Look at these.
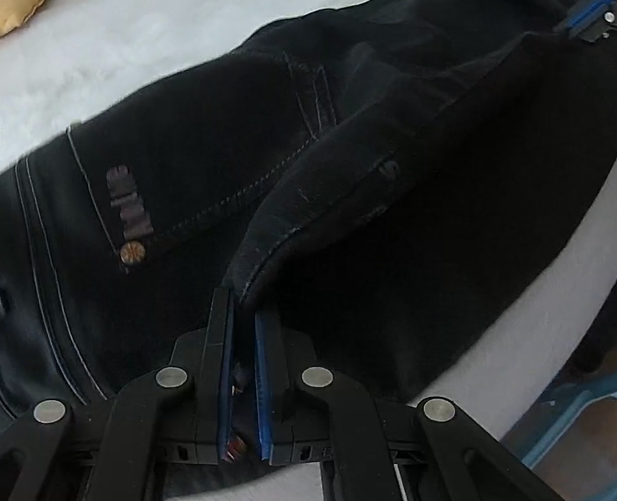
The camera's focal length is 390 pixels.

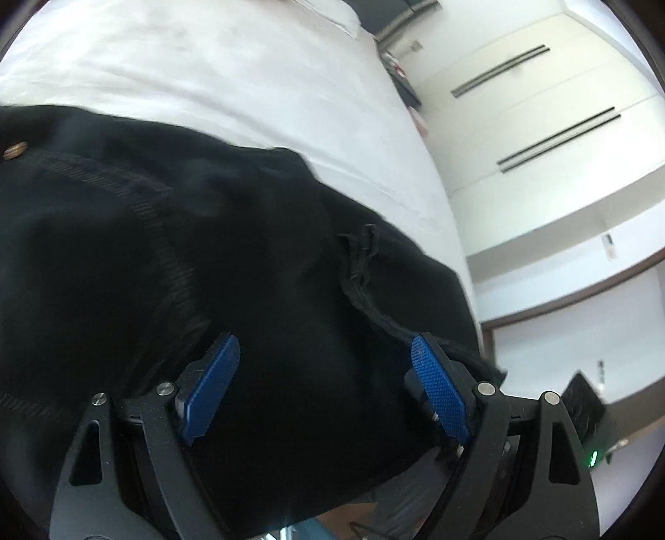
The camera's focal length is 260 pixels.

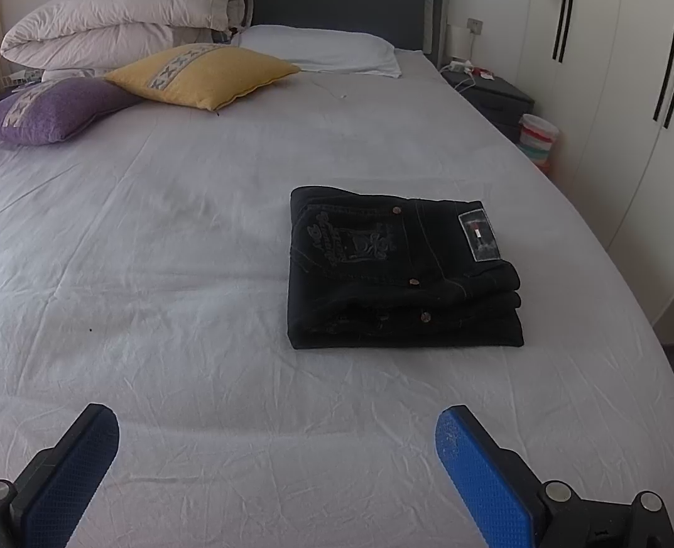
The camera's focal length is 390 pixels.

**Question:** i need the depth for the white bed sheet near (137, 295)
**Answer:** It's roughly 38.4 centimetres from the lens.

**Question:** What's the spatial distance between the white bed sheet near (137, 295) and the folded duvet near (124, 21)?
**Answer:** Somewhere around 133.6 centimetres.

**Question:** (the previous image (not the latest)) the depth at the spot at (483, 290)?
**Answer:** Roughly 164.2 centimetres.

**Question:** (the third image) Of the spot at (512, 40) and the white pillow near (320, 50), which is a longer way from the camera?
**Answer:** That's the spot at (512, 40).

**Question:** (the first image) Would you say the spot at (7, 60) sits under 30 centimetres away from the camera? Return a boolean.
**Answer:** false

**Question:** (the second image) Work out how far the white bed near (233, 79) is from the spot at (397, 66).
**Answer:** Estimated: 204.1 centimetres.

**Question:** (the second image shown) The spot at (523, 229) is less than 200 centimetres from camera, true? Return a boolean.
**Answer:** true

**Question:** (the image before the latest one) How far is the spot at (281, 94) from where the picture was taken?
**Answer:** Looks like 25.8 centimetres.

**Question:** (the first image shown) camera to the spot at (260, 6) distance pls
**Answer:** 40.6 centimetres, roughly.

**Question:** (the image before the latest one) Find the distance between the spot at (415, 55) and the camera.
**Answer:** Looks like 153.5 centimetres.

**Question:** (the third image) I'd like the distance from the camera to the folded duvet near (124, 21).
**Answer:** 108.3 centimetres or so.

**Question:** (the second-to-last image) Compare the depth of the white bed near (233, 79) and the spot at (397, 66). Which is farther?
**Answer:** The spot at (397, 66).

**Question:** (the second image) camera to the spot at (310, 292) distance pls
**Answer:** I'd say 16.6 centimetres.

